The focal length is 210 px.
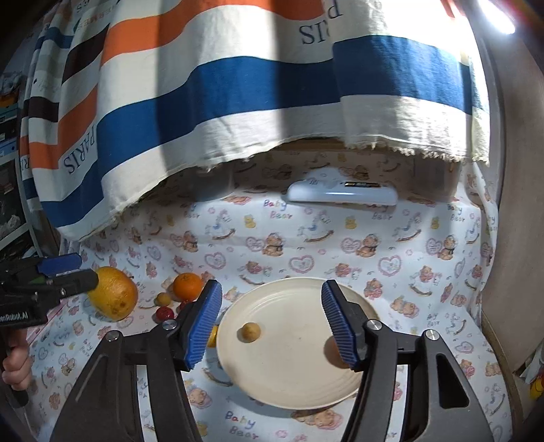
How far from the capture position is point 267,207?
0.890 ft

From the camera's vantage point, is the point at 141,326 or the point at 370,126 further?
the point at 141,326

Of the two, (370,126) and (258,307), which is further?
(258,307)

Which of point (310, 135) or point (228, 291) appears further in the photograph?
point (228, 291)

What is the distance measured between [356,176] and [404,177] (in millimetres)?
92

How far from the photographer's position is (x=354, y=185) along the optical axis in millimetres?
236

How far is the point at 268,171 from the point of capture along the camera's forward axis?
0.360 m

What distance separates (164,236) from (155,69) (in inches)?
10.37

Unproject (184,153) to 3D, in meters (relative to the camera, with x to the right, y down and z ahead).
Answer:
(-0.113, -0.098, 0.240)

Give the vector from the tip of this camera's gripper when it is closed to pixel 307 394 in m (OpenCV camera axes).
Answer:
(0.035, 0.130, 0.030)

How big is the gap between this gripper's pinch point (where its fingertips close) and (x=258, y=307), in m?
0.164

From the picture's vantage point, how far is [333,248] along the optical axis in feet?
0.909

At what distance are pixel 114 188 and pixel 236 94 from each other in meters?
0.167

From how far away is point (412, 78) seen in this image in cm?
11.8

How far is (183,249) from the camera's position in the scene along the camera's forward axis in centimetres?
32.3

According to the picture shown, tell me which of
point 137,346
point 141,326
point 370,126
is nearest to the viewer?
point 137,346

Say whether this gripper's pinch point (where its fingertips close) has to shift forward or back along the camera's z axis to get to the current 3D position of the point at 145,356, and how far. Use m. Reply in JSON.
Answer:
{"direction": "back", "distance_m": 0.071}

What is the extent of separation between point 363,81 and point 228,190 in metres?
0.240

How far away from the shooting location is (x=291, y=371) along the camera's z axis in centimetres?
18.9

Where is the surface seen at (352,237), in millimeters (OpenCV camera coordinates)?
(107, 11, 266)

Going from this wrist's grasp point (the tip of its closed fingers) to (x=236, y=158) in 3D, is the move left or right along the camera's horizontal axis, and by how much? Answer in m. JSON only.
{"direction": "left", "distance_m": 0.037}

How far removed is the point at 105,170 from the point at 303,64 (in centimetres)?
28.4

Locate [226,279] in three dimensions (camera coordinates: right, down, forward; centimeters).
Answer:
(-7.4, 8.3, 33.0)

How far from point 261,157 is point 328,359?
0.340 metres

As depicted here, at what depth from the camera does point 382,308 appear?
26.6 centimetres

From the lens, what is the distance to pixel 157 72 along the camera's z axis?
18.1cm

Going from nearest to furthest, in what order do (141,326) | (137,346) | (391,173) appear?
(137,346)
(141,326)
(391,173)
